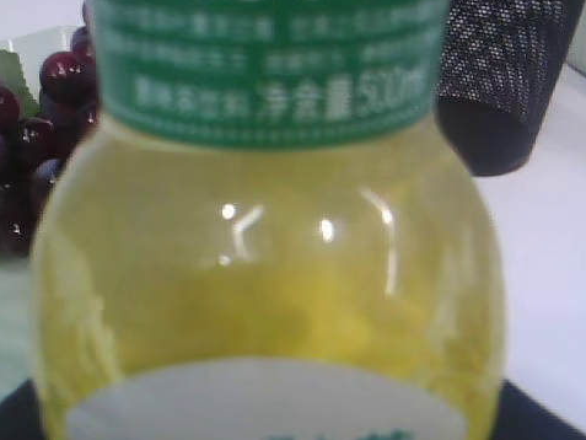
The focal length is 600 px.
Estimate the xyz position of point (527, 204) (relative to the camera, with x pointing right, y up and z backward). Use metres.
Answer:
(0.116, 0.008, -0.311)

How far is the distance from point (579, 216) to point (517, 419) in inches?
9.78

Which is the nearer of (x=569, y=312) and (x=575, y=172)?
(x=569, y=312)

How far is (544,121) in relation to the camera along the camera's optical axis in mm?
382

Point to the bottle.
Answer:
[265,248]

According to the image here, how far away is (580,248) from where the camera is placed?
0.287 m

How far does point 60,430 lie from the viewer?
0.076m

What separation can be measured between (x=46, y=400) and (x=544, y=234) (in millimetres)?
260

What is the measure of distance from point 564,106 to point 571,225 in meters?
0.130

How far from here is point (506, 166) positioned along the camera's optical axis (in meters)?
0.335

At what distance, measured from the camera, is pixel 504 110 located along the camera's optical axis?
322mm

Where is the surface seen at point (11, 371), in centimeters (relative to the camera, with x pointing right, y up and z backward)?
(-9.7, -5.2, -20.7)

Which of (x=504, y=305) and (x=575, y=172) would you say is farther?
(x=575, y=172)

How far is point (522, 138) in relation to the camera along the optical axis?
33.4 cm

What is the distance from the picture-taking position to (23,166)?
0.779ft

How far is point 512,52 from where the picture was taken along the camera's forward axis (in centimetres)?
30.5
